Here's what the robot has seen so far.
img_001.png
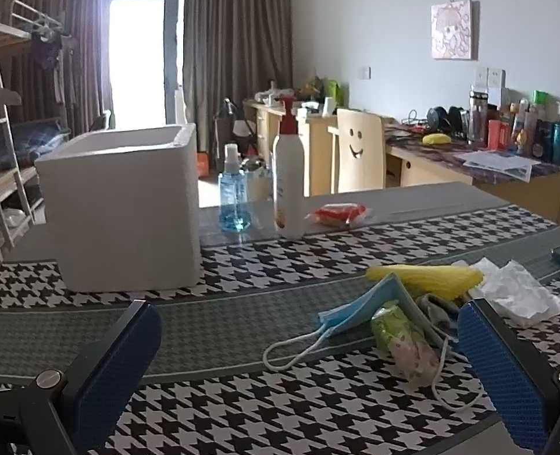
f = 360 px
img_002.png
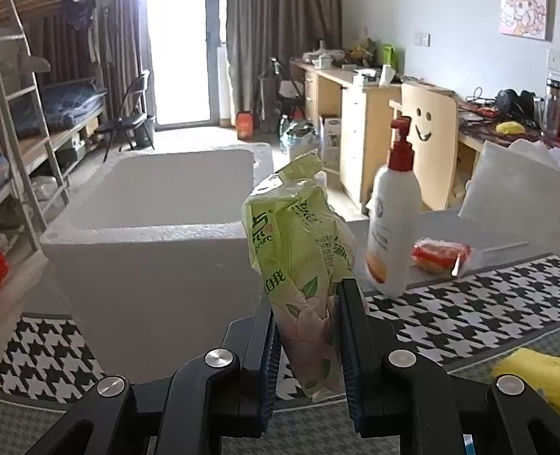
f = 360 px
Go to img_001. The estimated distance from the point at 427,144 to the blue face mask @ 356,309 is 109 cm.
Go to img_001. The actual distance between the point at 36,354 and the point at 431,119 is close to 161 cm.
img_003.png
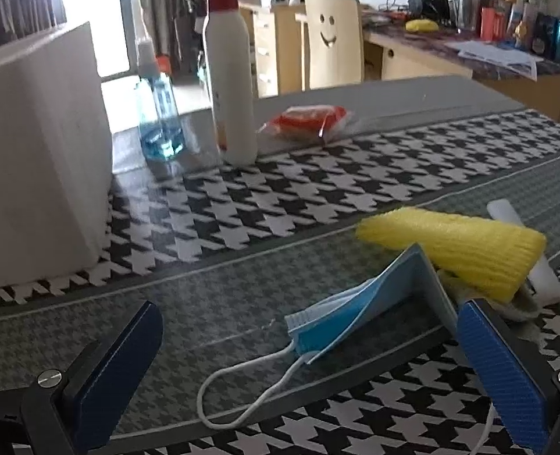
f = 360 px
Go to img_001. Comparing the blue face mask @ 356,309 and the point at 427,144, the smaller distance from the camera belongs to the blue face mask @ 356,309.
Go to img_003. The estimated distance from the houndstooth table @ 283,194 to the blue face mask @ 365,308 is 16 cm.
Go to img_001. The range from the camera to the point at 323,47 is 289 cm.
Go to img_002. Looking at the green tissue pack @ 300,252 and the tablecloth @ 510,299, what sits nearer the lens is the green tissue pack.
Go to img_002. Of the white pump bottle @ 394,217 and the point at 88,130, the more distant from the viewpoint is the point at 88,130.
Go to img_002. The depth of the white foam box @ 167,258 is 22 cm.
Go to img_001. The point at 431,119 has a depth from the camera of 145 cm.
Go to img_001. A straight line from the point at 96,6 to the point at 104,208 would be 386 cm long.
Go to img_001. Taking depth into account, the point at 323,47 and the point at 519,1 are 210 cm apart.
